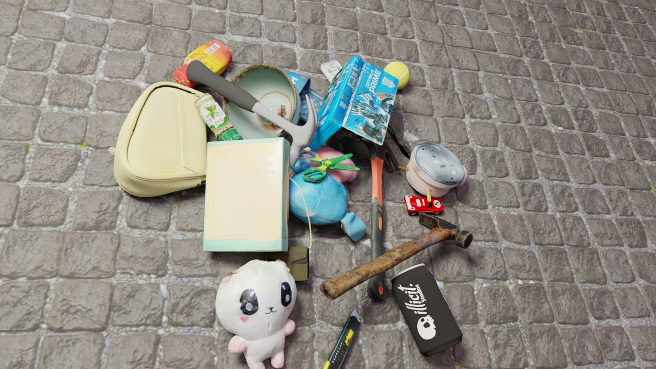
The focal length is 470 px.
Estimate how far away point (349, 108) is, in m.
0.902
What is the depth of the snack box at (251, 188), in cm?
81.3
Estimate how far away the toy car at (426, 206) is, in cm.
98.4
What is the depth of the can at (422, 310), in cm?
83.8
